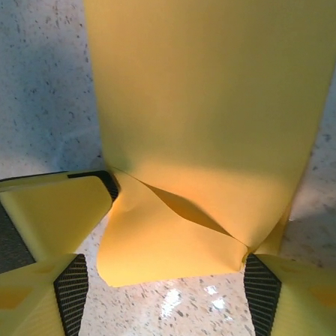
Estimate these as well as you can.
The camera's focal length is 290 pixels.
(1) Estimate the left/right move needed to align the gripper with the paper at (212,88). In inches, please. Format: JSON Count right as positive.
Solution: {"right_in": 0.6}
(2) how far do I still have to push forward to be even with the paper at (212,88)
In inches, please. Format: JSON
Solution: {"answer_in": 1.0}
